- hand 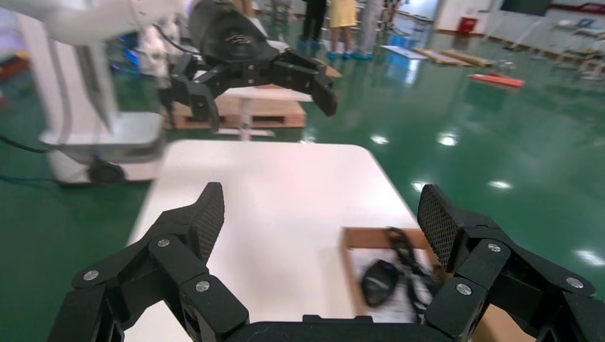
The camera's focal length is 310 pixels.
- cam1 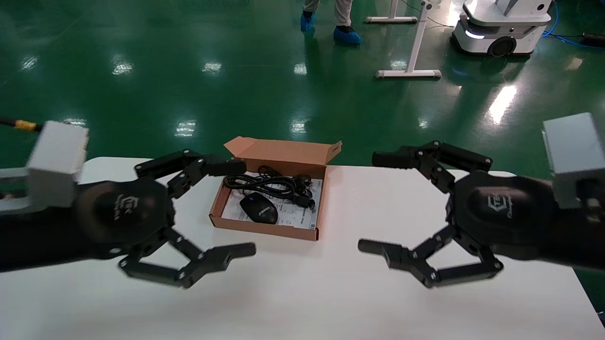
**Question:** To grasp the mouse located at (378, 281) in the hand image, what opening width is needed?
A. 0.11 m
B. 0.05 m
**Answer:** B

